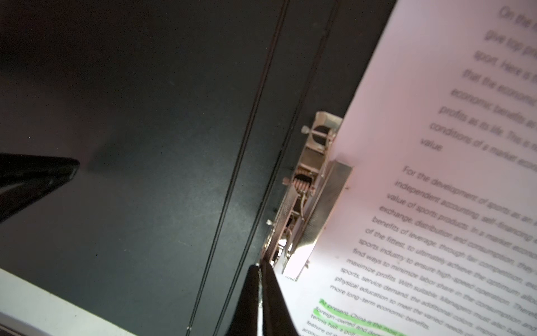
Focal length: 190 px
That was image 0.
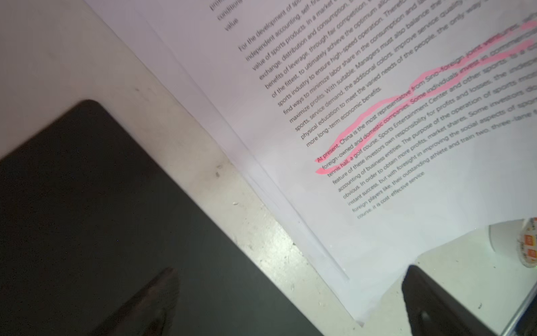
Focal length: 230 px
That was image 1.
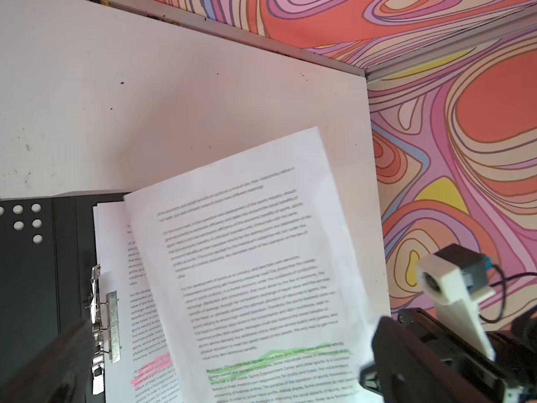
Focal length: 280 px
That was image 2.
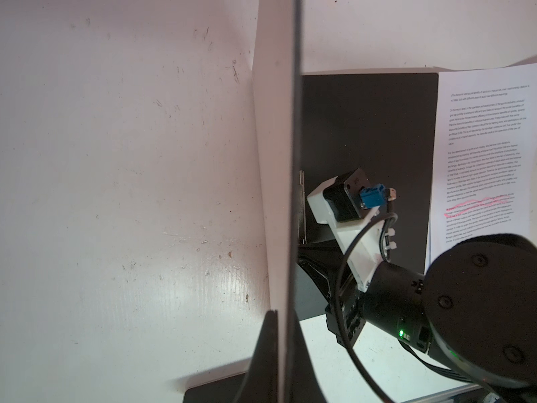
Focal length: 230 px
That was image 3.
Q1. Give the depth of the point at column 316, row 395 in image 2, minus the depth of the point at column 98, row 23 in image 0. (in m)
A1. 0.201 meters

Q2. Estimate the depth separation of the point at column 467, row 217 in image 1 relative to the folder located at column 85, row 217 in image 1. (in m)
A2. 0.079 meters

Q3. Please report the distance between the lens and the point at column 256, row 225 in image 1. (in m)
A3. 0.160 meters

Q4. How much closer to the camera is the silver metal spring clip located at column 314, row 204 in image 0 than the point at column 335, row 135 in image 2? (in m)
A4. 0.581 meters

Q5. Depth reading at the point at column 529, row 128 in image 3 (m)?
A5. 0.363 meters

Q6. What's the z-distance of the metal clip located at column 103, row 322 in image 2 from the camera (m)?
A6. 0.305 meters

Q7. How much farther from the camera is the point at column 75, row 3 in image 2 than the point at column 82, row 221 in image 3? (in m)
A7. 0.040 meters

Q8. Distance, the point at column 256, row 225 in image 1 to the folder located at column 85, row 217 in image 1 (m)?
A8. 0.095 meters

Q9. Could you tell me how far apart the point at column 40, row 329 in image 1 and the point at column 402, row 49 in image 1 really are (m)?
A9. 0.274 meters

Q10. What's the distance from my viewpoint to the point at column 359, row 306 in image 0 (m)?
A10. 0.111 meters

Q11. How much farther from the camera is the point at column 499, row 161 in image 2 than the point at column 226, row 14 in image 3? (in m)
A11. 0.468 meters

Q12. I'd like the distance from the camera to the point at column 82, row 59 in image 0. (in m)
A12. 0.099 meters

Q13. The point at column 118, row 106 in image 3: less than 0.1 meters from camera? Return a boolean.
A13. false

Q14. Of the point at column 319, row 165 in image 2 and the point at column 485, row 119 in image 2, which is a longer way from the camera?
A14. the point at column 485, row 119 in image 2

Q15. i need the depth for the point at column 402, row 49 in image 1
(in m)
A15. 0.152 meters

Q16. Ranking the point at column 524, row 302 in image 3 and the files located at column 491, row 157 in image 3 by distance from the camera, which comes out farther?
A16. the files located at column 491, row 157 in image 3

